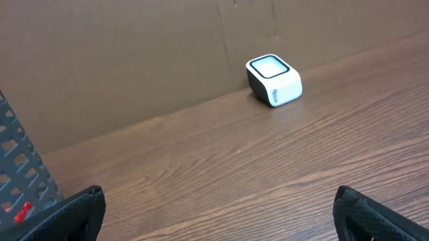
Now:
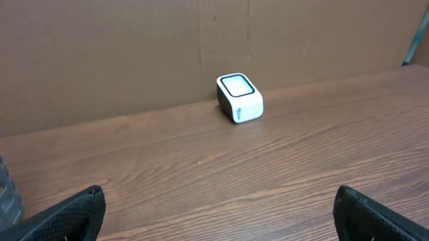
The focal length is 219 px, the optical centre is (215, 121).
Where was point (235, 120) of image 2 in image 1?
[272, 104]
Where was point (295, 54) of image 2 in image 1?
[330, 24]
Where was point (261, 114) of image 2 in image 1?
[300, 93]
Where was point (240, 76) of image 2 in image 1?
[271, 57]
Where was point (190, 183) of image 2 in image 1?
[230, 173]
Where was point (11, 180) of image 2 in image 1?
[52, 181]
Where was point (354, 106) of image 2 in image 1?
[416, 67]
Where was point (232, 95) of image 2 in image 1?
[265, 77]
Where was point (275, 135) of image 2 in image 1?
[321, 113]
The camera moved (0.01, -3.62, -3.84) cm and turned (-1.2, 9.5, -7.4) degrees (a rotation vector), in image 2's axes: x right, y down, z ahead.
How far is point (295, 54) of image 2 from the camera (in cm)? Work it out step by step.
Same point in image 1: (330, 24)
Lens distortion: small
Without the rotation = (330, 24) rotated by (1.2, -9.5, 7.4) degrees = (299, 38)
Disparity in y = 38 − 54 = -16 px
Pixels from centre = 38 − 121 = -83 px
Depth = (focal length × move down − pixels from centre × move ahead) ÷ disparity = (219 × (-3.62) − (-83) × (-3.84)) ÷ (-16) = (-792.78 − 318.72) ÷ (-16) = -1111.5 ÷ (-16) = 69.5 cm
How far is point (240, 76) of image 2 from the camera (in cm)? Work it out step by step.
Same point in image 1: (271, 57)
Lens distortion: small
Without the rotation = (271, 57) rotated by (1.2, -9.5, 7.4) degrees = (242, 59)
Disparity in y = 59 − 76 = -17 px
Pixels from centre = 59 − 121 = -62 px
Depth = (focal length × move down − pixels from centre × move ahead) ÷ disparity = (219 × (-3.62) − (-62) × (-3.84)) ÷ (-17) = (-792.78 − 238.08) ÷ (-17) = -1030.86 ÷ (-17) = 60.6 cm
